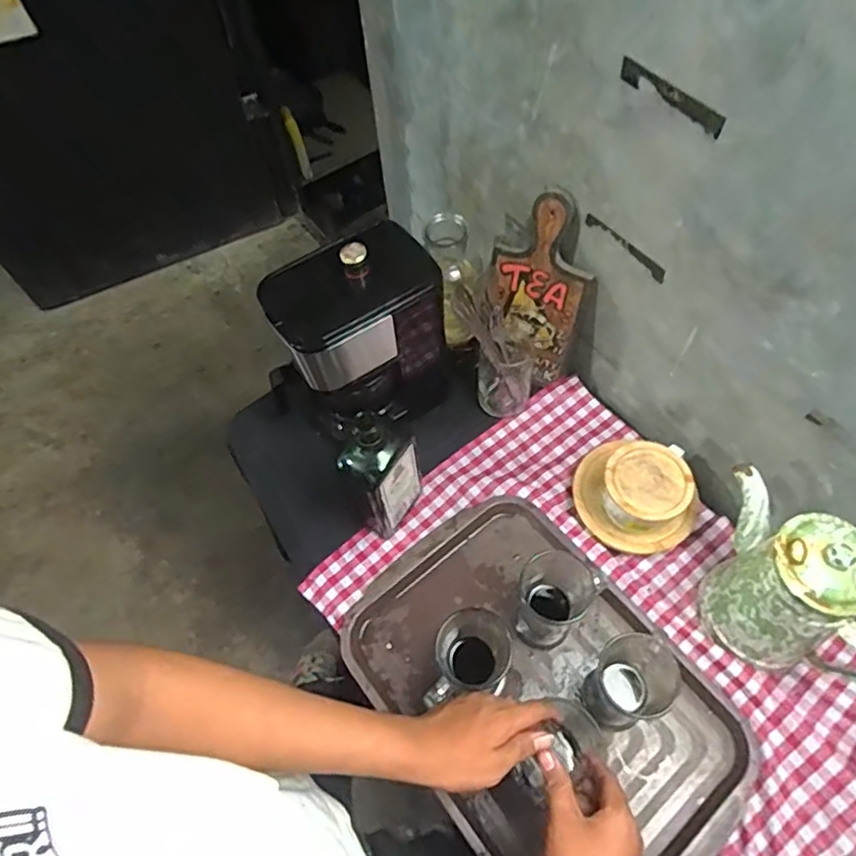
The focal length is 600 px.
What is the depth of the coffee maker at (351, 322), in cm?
78.8
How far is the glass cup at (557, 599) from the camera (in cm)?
70.6
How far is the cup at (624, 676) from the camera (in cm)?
65.9
